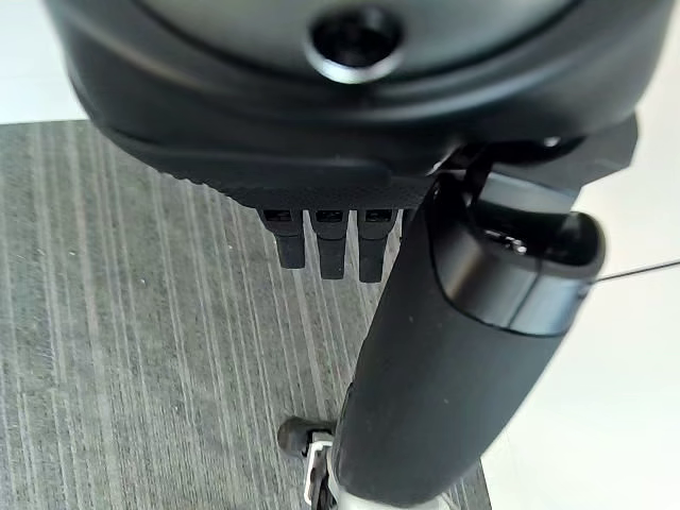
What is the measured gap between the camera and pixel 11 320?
1.420 feet

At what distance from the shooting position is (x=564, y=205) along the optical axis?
0.056 meters

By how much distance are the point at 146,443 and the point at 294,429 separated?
0.210 meters

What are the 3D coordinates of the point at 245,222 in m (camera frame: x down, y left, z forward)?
(-0.077, 0.183, 0.538)

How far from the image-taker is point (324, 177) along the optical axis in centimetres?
6.3

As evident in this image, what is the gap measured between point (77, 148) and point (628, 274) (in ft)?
2.386

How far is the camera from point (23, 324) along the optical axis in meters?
0.436

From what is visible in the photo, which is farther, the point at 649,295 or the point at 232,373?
the point at 232,373

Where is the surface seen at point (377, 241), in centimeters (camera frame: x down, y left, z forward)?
(-1.3, -1.1, 15.5)

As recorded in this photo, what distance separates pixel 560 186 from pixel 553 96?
1.5 centimetres

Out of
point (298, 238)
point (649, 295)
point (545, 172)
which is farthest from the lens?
point (649, 295)

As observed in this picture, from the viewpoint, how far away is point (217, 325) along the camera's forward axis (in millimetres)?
504

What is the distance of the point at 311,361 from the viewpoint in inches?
20.96

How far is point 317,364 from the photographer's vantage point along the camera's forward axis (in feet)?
1.752

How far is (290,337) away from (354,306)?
0.120 meters

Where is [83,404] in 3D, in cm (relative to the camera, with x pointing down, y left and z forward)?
(18.7, 37.6, 44.3)

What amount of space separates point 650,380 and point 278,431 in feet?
1.535

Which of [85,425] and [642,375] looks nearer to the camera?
[642,375]

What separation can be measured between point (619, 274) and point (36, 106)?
2.583 feet

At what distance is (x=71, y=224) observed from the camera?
0.469 meters

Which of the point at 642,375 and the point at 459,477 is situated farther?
the point at 642,375

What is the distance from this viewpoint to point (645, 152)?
10.27 inches

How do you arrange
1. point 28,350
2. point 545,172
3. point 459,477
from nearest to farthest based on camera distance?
1. point 545,172
2. point 459,477
3. point 28,350
